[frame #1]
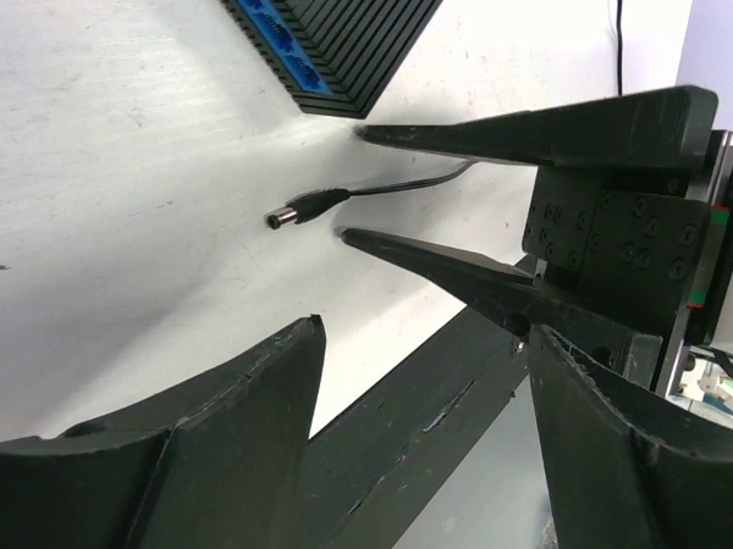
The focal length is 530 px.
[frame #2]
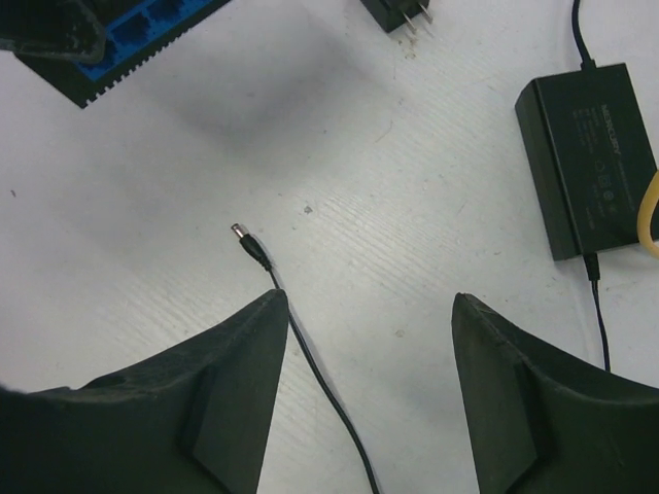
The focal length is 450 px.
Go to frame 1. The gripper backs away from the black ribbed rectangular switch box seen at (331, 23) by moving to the right.
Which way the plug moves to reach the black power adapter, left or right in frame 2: right.
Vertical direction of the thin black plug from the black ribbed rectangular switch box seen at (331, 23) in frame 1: down
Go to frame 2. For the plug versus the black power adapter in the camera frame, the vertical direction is down.
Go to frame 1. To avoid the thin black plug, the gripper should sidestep right.
